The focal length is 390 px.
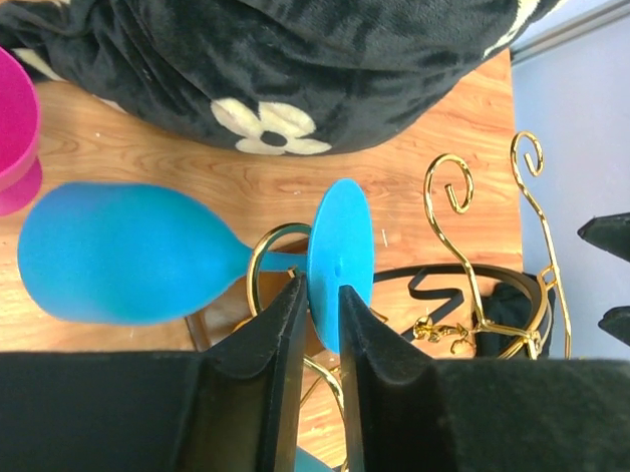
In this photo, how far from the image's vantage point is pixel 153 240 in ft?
0.69

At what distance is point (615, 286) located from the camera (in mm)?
693

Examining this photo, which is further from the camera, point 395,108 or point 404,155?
point 404,155

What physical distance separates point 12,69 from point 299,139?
0.20 metres

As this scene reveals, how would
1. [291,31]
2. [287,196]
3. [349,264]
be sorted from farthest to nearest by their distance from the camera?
[287,196] → [291,31] → [349,264]

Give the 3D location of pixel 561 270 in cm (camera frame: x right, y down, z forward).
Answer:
(49.4, 6.8, 76.9)

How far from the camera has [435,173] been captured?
0.64m

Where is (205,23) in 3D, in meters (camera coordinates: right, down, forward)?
(-0.071, -0.137, 0.252)

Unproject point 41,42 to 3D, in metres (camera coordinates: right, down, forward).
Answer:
(-0.227, -0.161, 0.328)

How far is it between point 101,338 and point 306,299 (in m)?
0.31

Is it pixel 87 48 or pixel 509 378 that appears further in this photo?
pixel 87 48

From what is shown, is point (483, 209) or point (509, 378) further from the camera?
point (483, 209)

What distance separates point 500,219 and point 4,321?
0.74 meters

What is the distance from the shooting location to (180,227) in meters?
0.22

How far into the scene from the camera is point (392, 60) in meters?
0.26

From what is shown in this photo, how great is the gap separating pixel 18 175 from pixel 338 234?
7.23 inches

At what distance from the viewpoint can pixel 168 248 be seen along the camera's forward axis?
210 mm

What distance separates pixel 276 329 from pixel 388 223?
1.630 feet

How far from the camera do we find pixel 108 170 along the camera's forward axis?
0.38 m

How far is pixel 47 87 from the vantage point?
1.153ft

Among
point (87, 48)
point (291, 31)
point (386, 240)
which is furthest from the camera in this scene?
point (386, 240)

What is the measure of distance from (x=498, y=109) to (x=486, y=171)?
0.451 feet

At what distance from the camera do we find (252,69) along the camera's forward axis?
0.901 ft
